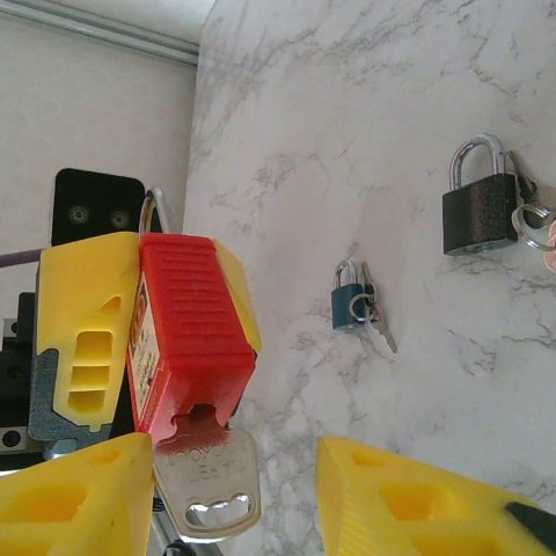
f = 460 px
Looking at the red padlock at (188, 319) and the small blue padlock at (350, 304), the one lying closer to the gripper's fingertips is the red padlock.
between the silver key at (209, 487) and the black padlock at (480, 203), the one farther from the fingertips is the black padlock.
